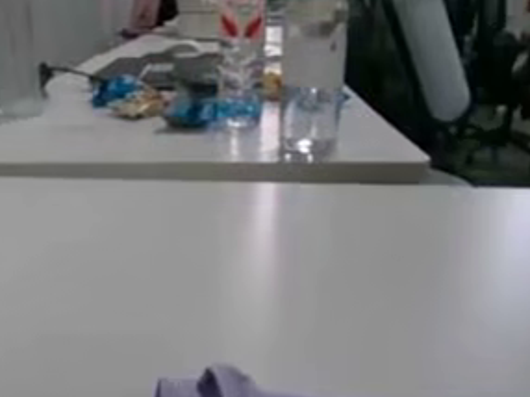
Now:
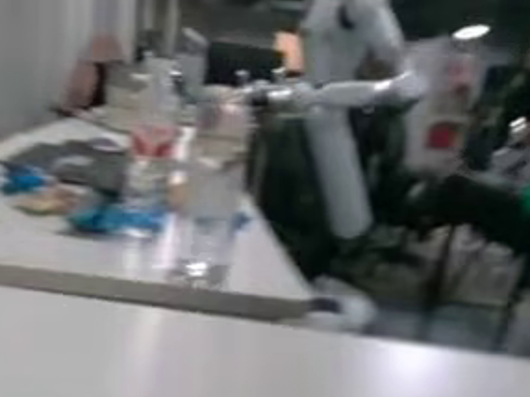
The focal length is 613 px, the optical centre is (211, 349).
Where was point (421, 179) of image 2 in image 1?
[526, 46]
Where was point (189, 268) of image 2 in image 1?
[294, 146]
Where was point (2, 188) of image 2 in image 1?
[92, 102]
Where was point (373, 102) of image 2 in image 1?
out of view
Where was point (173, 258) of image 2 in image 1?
[275, 140]
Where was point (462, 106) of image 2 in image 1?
out of view
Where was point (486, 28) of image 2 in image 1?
out of view
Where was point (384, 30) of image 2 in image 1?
out of view
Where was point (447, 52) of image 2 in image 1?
out of view
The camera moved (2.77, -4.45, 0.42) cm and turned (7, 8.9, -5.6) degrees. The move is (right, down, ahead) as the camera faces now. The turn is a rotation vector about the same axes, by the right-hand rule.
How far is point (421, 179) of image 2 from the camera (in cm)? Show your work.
Match in image 1: (526, 46)
Lens distortion: small
Corrected for the turn = (526, 46) rotated by (-7, -8.9, 5.6) degrees = (424, 174)
Parallax in y = 174 - 179 = -5 px, too small to triangulate
Depth by eye ≈ 370.8 cm
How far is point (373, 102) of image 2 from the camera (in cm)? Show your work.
Match in image 1: out of view, so can't triangulate
Depth by eye ≈ 192.7 cm
